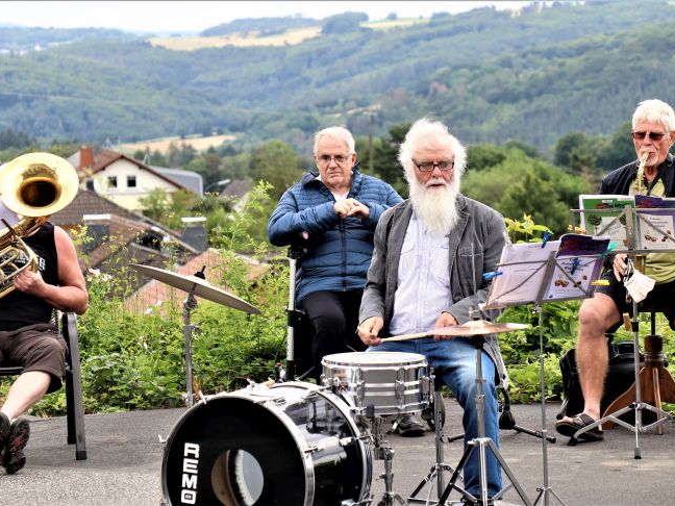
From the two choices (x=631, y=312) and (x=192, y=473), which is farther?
(x=631, y=312)

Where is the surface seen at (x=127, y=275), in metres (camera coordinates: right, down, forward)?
(-1.61, 0.17, 9.25)

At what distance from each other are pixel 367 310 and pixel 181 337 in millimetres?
3360

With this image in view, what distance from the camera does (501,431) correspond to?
6.72 metres

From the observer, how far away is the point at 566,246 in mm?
4977

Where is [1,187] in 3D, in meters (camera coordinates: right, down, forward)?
(-1.69, -0.33, 6.06)

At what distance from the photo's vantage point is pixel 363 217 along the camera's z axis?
21.4ft

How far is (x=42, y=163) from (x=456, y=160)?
2.18m

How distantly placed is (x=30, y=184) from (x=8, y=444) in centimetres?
135

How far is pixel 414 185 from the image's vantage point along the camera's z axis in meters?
5.55

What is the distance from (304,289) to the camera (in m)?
6.78

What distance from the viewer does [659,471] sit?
5775 millimetres

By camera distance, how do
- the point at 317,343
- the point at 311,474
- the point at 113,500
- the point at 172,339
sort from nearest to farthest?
the point at 311,474
the point at 113,500
the point at 317,343
the point at 172,339

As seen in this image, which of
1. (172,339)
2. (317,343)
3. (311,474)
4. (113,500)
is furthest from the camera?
(172,339)

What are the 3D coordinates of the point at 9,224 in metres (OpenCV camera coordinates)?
(-1.66, -0.14, 6.10)

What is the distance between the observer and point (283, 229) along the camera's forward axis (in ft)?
21.9

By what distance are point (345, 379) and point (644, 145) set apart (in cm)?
255

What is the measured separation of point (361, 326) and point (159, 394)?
112 inches

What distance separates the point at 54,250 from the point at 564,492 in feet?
9.46

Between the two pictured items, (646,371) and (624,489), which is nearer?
(624,489)

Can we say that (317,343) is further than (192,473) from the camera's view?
Yes

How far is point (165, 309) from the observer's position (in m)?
9.13

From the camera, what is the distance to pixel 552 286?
4943 mm
